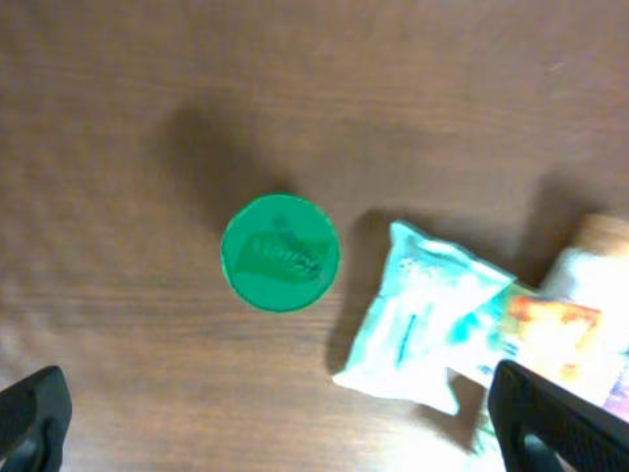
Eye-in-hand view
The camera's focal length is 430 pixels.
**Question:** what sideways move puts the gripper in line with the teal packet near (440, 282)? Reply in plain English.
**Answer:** The horizontal offset in the image from the tool tip to the teal packet near (440, 282) is 0.102 meters to the right.

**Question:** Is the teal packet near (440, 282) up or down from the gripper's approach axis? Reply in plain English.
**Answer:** In gripper coordinates, pointing straight at the teal packet near (440, 282) requires the gripper to move down.

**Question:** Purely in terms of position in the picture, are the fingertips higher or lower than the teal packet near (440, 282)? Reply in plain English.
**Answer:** The fingertips are lower in the picture.

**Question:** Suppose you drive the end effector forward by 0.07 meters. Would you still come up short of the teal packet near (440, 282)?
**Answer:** Yes

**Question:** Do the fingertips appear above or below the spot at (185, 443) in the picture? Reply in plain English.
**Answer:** The fingertips appear above the spot at (185, 443) in the picture.

